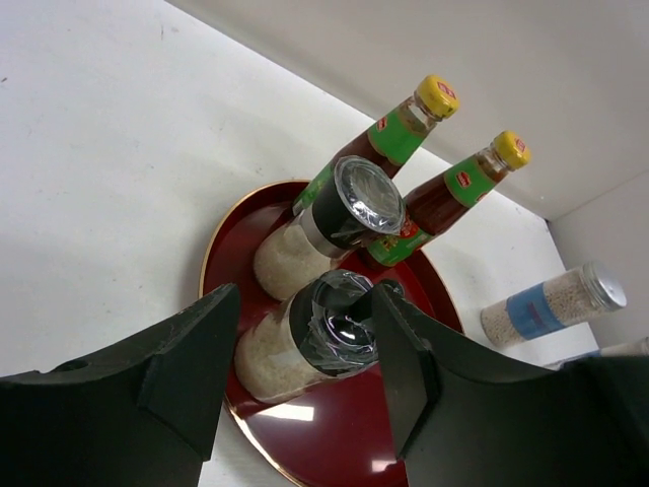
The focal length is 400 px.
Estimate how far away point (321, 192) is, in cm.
27.5
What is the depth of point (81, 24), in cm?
37.8
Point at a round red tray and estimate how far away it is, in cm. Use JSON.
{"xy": [328, 438], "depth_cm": 31.2}
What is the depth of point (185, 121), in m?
0.394
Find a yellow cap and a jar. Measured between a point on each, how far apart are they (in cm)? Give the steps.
Yellow cap: pixel (438, 95), depth ~ 27.6 cm
Jar: pixel (584, 293), depth ~ 42.3 cm
Offset across the image ~ 25.7 cm
Depth offset = 42.3 - 27.6 = 14.7 cm
Total distance = sqrt(offset across the image**2 + depth offset**2) = sqrt(25.7**2 + 14.7**2) = 29.6 cm
